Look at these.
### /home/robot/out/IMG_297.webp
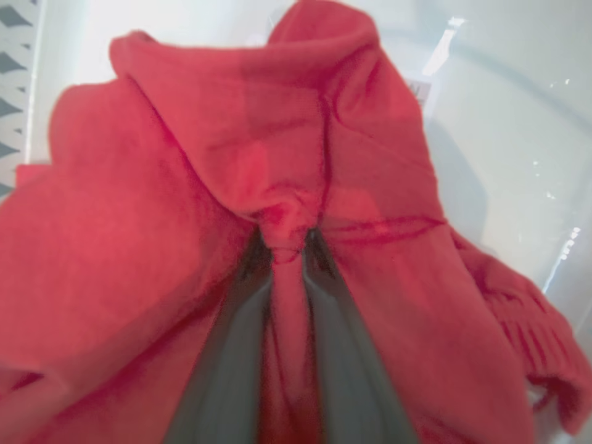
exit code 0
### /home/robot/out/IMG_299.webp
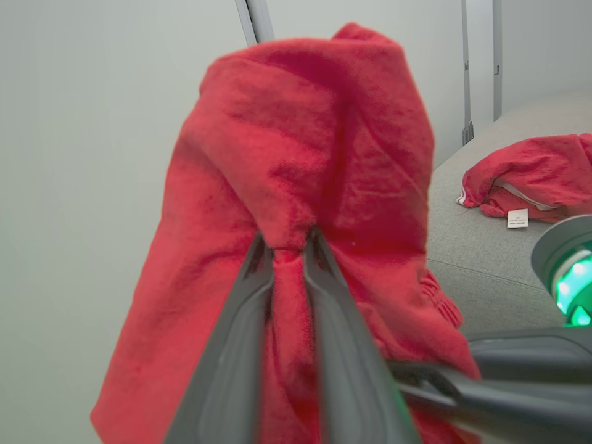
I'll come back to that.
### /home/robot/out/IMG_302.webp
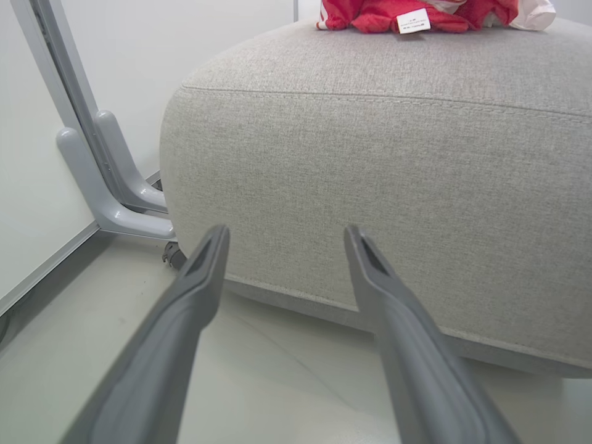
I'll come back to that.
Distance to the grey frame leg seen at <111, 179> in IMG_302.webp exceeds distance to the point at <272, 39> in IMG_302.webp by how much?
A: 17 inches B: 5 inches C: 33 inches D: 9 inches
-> D
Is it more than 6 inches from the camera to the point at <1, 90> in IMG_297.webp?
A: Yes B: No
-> B
